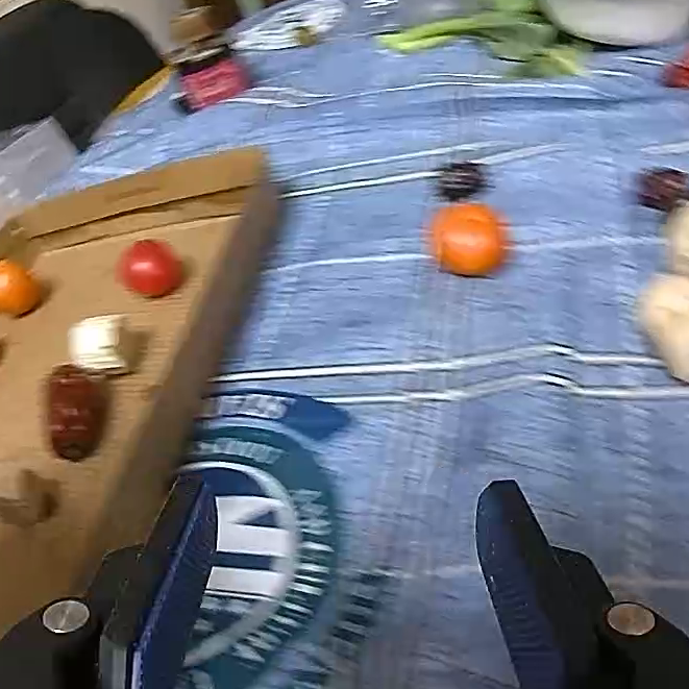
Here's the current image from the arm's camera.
Was the camera aimed too far right to have the fruit at pixel (470, 244) centred?
no
Would the test x < width / 2 evaluate to true for the fruit at pixel (470, 244)?
no
